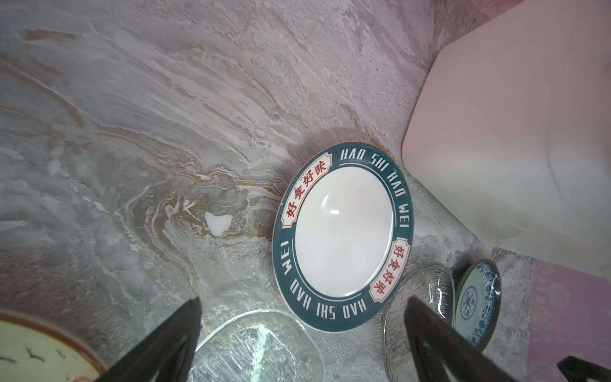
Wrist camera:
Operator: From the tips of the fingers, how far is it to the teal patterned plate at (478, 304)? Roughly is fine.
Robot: 18 in
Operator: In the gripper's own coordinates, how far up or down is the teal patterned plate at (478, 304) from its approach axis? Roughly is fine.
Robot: down: 10 in
